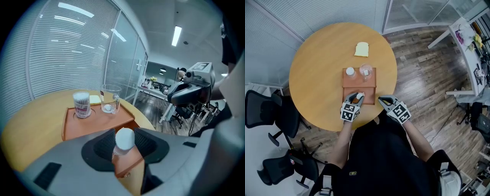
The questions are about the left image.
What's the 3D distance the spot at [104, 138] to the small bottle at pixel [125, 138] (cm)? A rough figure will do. approximately 5 cm
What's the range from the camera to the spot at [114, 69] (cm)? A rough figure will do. approximately 114 cm
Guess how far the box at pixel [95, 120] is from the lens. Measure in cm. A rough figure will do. approximately 17 cm
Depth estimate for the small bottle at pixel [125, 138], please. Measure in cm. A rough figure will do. approximately 10 cm
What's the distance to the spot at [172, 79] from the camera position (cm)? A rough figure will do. approximately 338 cm
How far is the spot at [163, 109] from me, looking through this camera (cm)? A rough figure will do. approximately 224 cm
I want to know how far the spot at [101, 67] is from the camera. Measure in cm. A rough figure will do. approximately 87 cm
